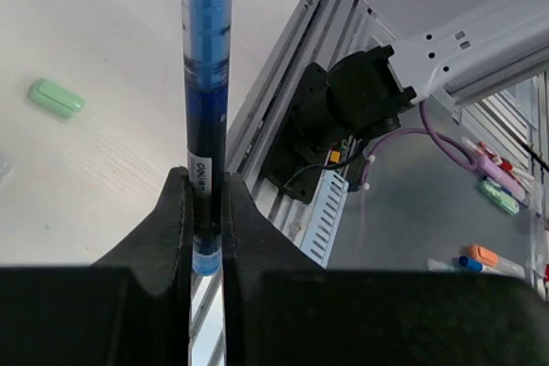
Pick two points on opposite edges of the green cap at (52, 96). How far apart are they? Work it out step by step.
Actual size ≈ 4.4 cm
Edge pixels: (33, 86), (79, 111)
Size in pixels = √((79 - 33)² + (111 - 86)²) = 52 px
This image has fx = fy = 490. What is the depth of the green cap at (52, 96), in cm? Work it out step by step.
Distance = focal length × actual size / size in pixels = 490 × 4.4 / 52 = 41.5 cm
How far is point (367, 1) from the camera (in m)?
0.799
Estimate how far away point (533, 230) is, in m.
0.808
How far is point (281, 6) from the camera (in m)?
0.682
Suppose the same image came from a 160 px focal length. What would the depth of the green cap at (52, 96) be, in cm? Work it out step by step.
Distance = focal length × actual size / size in pixels = 160 × 4.4 / 52 = 13.5 cm
